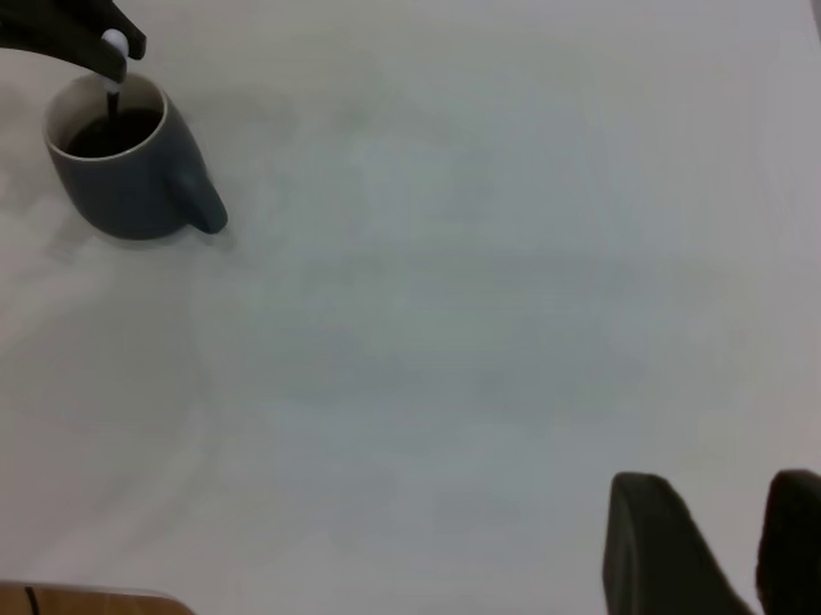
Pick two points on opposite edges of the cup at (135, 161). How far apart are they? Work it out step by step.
Actual size ≈ 9.6 cm
Edge pixels: (70, 194), (190, 134)
Size in pixels = √((190 − 70)² + (194 − 134)²) = 134 px
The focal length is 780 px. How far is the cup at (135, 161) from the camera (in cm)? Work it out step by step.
Depth = focal length × actual size ÷ size in pixels = 780 × 9.6 ÷ 134 = 55.9 cm
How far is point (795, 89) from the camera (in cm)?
72.8
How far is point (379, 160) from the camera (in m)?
0.681
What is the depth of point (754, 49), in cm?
75.2
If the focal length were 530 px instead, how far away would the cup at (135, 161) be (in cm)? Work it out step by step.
Depth = focal length × actual size ÷ size in pixels = 530 × 9.6 ÷ 134 = 38.0 cm
